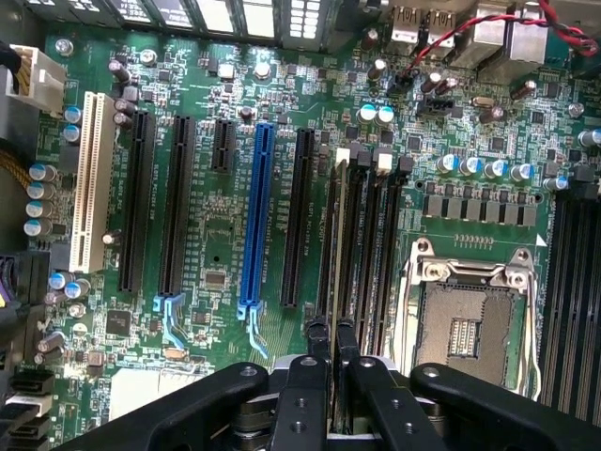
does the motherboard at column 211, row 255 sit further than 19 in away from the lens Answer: no
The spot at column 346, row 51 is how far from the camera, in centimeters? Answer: approximately 19 cm
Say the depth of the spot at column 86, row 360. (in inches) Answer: approximately 7 in
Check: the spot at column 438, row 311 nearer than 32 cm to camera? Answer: yes
